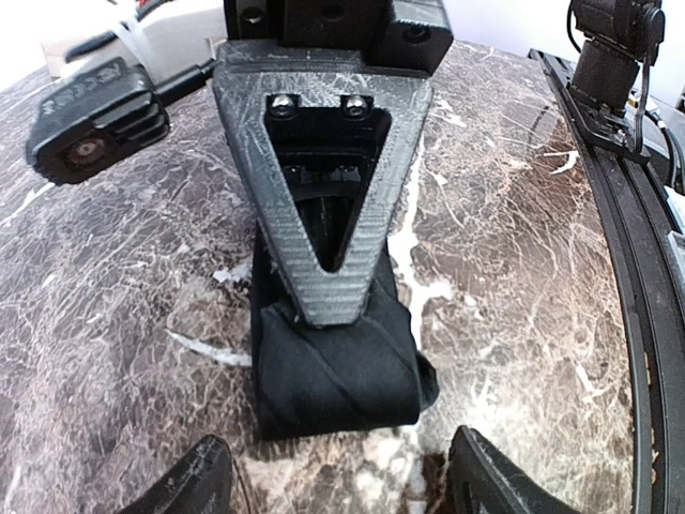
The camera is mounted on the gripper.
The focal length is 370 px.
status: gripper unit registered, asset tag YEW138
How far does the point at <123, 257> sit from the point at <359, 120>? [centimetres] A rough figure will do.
12 centimeters
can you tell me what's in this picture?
a wrist camera view of a grey and black robot part with a triangular cutout, over a folded or rolled black item on a brown marbled surface, with a black rail off to the right.
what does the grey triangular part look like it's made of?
it looks like 3d-printed plastic.
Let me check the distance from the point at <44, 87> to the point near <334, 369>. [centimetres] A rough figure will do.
48 centimeters
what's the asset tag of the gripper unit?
the asset tag is YEW138.
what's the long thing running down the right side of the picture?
a black metal rail
